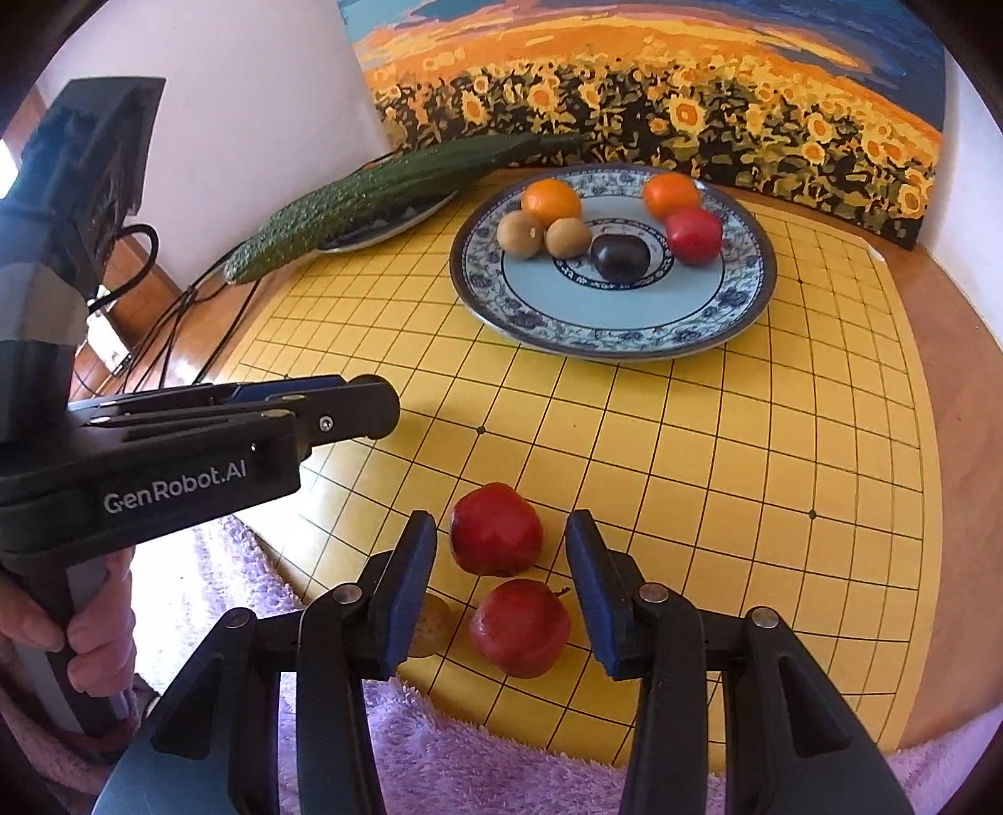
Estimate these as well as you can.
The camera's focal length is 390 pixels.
I'm trying to figure out if the red fruit at column 496, row 533 or the blue-patterned plate at column 681, row 310 is closer to the camera. Which? Tell me briefly. The red fruit is closest.
Tell me how wide the red fruit at column 496, row 533 is. Tell me briefly. 2.9 cm, roughly.
